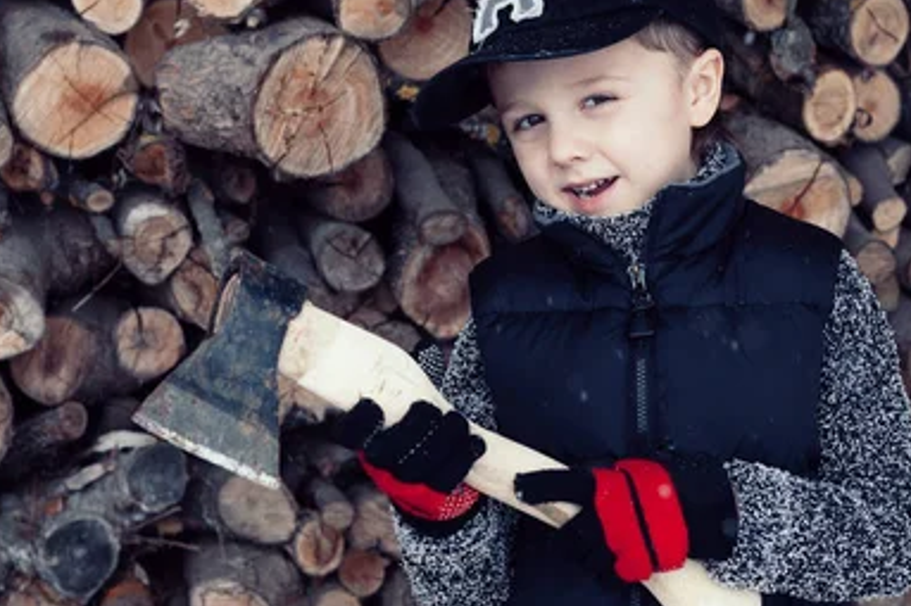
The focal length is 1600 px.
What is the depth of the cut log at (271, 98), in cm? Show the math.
Opposite edges: (157, 98), (386, 98)
Physical size ≈ 38.5 cm
Size in the image = 386 - 157 = 229 px
Distance = focal length · physical size / size in the image = 1600 · 38.5 / 229 = 269.0 cm
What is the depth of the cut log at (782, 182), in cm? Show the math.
Opposite edges: (729, 113), (841, 237)
Physical size ≈ 30.6 cm
Size in the image = √((841 - 729)² + (237 - 113)²) = 167 px
Distance = focal length · physical size / size in the image = 1600 · 30.6 / 167 = 293.2 cm
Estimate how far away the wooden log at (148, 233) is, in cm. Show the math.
Opposite edges: (153, 192), (153, 286)
Physical size ≈ 16.4 cm
Size in the image = 286 - 192 = 94 px
Distance = focal length · physical size / size in the image = 1600 · 16.4 / 94 = 279.1 cm
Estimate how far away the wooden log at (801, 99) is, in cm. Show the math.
Opposite edges: (727, 75), (856, 113)
Physical size ≈ 25.5 cm
Size in the image = √((856 - 727)² + (113 - 75)²) = 134 px
Distance = focal length · physical size / size in the image = 1600 · 25.5 / 134 = 304.5 cm
